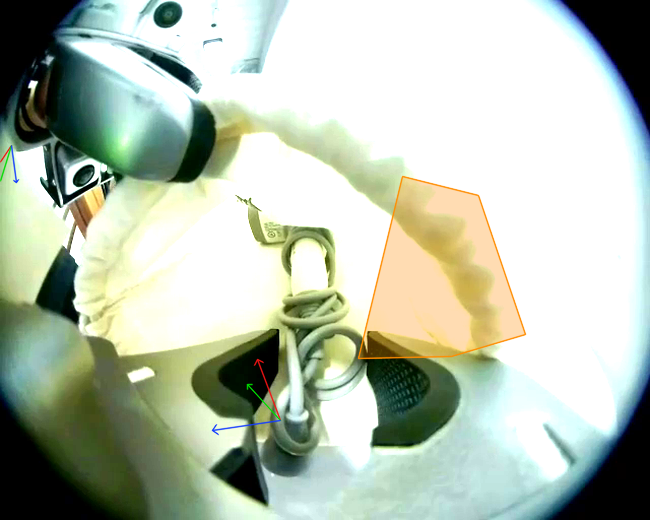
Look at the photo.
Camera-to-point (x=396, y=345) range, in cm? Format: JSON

{"answer_cm": 6.4}

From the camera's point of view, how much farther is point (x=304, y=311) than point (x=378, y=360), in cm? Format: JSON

{"answer_cm": 2.1}

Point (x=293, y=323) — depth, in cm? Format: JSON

{"answer_cm": 8.4}

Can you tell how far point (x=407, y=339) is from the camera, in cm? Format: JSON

{"answer_cm": 6.9}

